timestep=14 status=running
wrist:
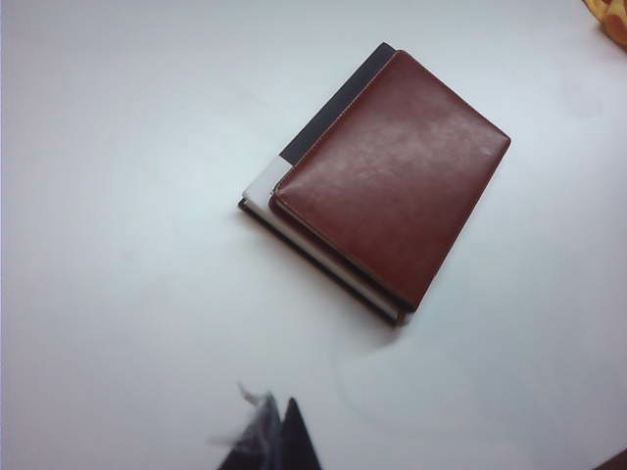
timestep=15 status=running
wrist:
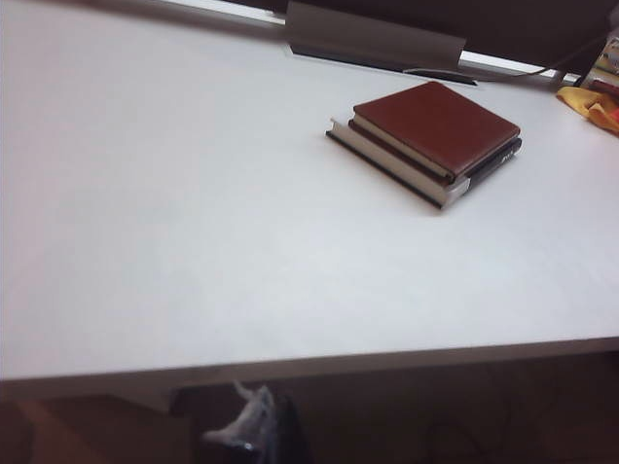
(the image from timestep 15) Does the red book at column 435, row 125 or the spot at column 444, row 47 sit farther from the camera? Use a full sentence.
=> Out of the red book at column 435, row 125 and the spot at column 444, row 47, the one further from the camera is the spot at column 444, row 47.
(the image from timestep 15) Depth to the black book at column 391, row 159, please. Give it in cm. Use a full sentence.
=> The camera is separated from the black book at column 391, row 159 by 50.7 centimeters.
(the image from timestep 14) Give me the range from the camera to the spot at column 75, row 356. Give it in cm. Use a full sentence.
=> Seen from the camera, the spot at column 75, row 356 lies at a depth of 30.6 centimeters.
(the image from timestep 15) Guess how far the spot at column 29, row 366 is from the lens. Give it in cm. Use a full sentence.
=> The spot at column 29, row 366 lies at roughly 25.7 centimeters from the camera.
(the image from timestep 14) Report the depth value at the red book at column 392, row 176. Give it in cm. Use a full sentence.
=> From where the picture was taken, the red book at column 392, row 176 is about 38.6 centimeters away.
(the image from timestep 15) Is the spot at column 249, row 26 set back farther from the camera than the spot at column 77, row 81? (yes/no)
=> Yes.
